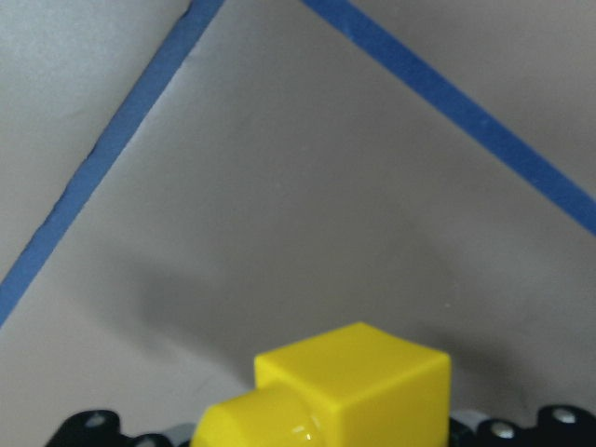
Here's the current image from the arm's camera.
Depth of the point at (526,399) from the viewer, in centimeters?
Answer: 16.8
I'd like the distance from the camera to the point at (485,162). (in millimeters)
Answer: 157
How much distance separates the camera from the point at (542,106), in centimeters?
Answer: 15.4
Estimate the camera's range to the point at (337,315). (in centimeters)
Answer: 16.7
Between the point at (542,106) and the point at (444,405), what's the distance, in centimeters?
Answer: 11.0
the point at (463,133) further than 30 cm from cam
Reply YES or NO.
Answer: NO
